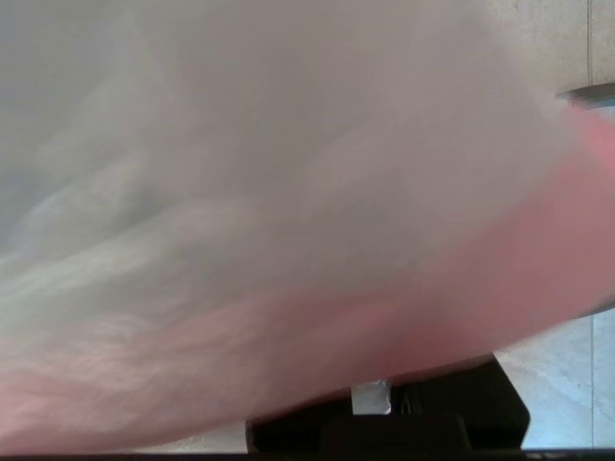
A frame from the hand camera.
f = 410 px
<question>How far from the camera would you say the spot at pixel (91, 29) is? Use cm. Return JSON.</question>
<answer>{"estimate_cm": 29.2}</answer>
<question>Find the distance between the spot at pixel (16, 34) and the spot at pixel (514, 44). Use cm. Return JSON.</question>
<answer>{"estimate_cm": 35.8}</answer>
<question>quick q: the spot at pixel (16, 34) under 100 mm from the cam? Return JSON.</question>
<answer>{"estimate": false}</answer>
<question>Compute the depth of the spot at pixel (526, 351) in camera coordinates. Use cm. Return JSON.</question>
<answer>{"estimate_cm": 49.5}</answer>
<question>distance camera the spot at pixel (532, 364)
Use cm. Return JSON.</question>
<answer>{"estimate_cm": 50.6}</answer>
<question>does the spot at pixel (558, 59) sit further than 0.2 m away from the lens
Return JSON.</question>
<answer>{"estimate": true}</answer>
